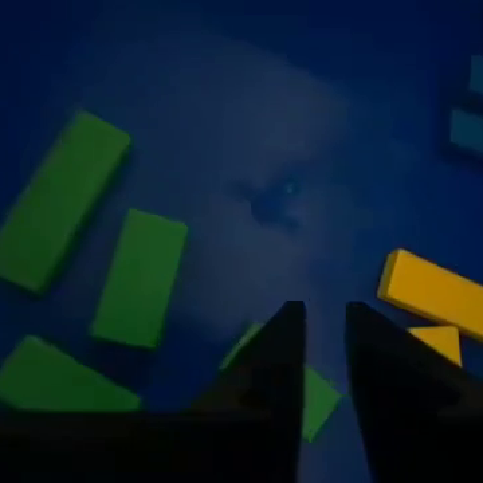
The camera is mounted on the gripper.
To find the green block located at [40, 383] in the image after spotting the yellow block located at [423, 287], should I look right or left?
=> left
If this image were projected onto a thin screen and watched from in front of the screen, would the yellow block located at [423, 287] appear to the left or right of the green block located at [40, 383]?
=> right
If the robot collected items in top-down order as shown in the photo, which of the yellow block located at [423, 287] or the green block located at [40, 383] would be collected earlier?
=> the yellow block
